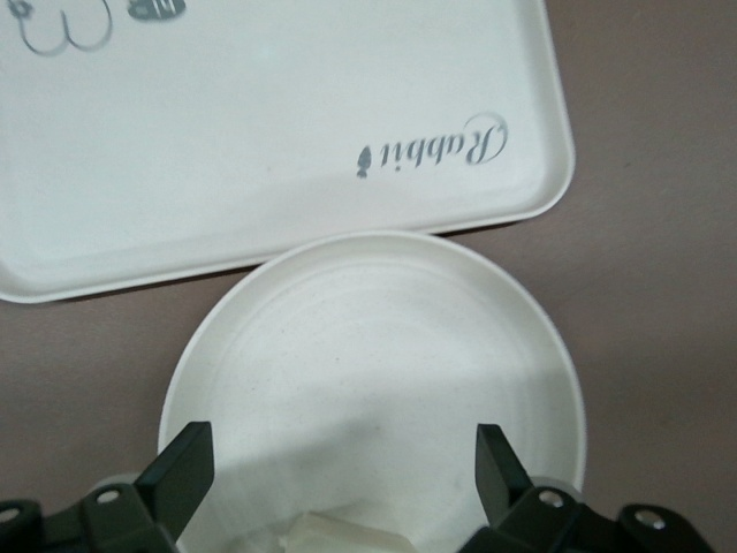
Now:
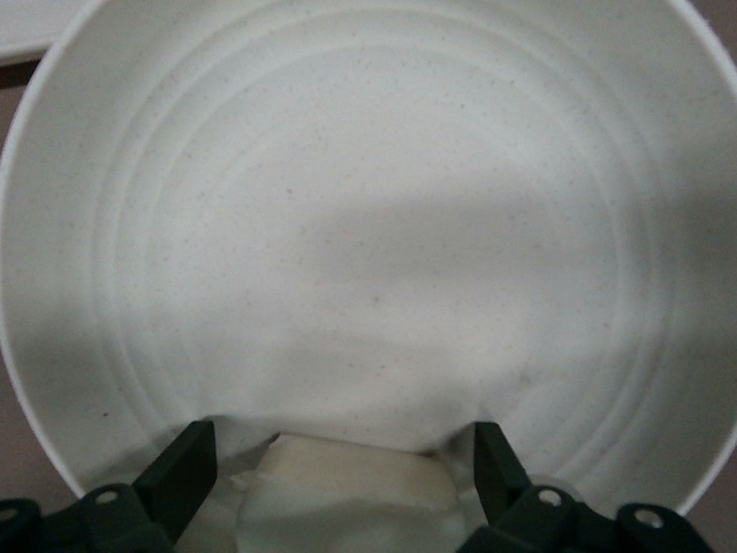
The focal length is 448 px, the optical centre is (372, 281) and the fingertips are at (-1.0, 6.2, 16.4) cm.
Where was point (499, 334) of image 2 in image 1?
[445, 456]
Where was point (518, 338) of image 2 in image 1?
[455, 459]
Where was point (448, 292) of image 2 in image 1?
[419, 427]
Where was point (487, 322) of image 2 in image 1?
[440, 447]
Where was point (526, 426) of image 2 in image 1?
[455, 518]
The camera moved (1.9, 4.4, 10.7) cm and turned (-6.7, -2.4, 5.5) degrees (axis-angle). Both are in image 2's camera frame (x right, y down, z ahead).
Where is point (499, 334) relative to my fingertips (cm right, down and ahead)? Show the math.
Same point in image 1: (445, 456)
Lens distortion: small
With the camera's turn undone = (445, 456) rotated by (6.7, 2.4, -5.5) degrees = (475, 391)
Disparity in y = 391 - 334 = 57 px
Pixels from centre = 391 - 281 = 110 px
Depth = (focal length × move down - pixels from centre × move ahead) / disparity = (448 × 4.4 - 110 × 10.7) / 57 = (1971.2 - 1177) / 57 = 794.2 / 57 = 13.9 cm
Right of the camera = (x - centre x) × depth / focal length = (499 - 372) × 13.9 / 448 = 3.9 cm
Down from the camera = (y - centre y) × depth / focal length = (334 - 281) × 13.9 / 448 = 1.6 cm
Offset = (right, down, depth) - fingertips = (3.9, 1.6, 13.9) - (-1.0, 6.2, 16.4) = (4.9, -4.6, -2.5) cm
Would closing now pinch that exact spot? no
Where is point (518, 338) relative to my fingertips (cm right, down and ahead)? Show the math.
Same point in image 1: (455, 459)
Lens distortion: small
With the camera's turn undone = (455, 459) rotated by (6.7, 2.4, -5.5) degrees = (485, 393)
Disparity in y = 393 - 338 = 55 px
Pixels from centre = 393 - 281 = 112 px
Depth = (focal length × move down - pixels from centre × move ahead) / disparity = (448 × 4.4 - 112 × 10.7) / 55 = (1971.2 - 1198.4) / 55 = 772.8 / 55 = 14.1 cm
Right of the camera = (x - centre x) × depth / focal length = (518 - 372) × 14.1 / 448 = 4.6 cm
Down from the camera = (y - centre y) × depth / focal length = (338 - 281) × 14.1 / 448 = 1.8 cm
Offset = (right, down, depth) - fingertips = (4.6, 1.8, 14.1) - (-1.0, 6.2, 16.4) = (5.6, -4.4, -2.3) cm
Would closing now pinch that exact spot? no
